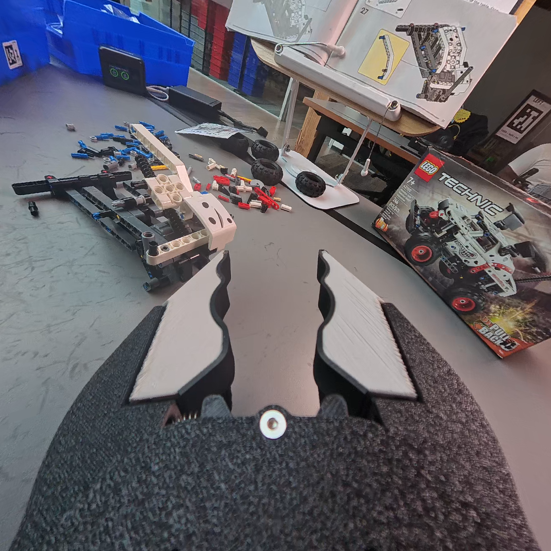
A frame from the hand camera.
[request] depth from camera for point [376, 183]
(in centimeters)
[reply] I'd say 311.8 centimeters.
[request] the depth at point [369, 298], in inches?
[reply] It's 3.8 inches away.
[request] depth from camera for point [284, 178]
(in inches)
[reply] It's roughly 17.1 inches from the lens.
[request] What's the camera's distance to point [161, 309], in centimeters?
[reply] Maybe 8.9 centimeters.
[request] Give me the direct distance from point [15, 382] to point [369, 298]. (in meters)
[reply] They're about 0.192 meters apart.
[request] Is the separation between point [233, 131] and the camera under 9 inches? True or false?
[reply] False
